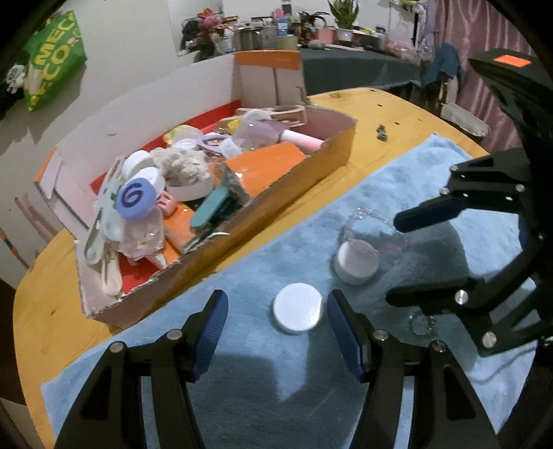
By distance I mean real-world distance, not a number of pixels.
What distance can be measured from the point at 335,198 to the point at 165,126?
23.9 cm

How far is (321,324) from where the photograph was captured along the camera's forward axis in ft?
0.412

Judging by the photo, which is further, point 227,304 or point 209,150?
point 209,150

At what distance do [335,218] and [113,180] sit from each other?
197 millimetres

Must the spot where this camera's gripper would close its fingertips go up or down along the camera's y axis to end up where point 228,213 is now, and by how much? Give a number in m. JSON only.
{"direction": "up", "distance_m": 0.053}

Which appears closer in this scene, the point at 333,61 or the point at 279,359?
the point at 279,359

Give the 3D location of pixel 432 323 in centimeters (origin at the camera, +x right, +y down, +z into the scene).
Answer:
(11.3, 6.1, 11.4)

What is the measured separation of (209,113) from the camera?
0.854ft

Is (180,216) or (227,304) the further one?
(180,216)

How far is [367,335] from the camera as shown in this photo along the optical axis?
75 millimetres

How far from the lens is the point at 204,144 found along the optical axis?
186mm

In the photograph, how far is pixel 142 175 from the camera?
136 mm

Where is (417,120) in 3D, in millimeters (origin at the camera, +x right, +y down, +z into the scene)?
(278, -238, 302)

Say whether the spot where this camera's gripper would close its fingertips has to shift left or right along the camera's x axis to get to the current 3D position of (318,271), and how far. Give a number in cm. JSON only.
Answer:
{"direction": "right", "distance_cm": 3.0}

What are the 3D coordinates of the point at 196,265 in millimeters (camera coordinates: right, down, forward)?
(-54, 17, 136)

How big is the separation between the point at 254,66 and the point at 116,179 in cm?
22.0

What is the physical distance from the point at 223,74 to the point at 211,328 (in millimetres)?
316

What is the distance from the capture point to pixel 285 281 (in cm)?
14.3

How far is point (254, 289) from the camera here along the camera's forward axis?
0.141m

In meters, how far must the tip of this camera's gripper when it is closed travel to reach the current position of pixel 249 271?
0.028

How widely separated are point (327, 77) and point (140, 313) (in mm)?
788

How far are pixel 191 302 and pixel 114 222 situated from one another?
0.266 feet

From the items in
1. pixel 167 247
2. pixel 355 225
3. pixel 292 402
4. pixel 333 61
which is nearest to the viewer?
pixel 292 402

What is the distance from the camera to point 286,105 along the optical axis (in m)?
0.220

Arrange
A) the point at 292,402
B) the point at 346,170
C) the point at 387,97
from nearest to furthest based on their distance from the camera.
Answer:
the point at 292,402 → the point at 346,170 → the point at 387,97

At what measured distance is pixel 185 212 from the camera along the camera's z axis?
0.143 m

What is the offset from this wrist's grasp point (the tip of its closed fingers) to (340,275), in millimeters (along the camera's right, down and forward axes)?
(44, -10, 9)
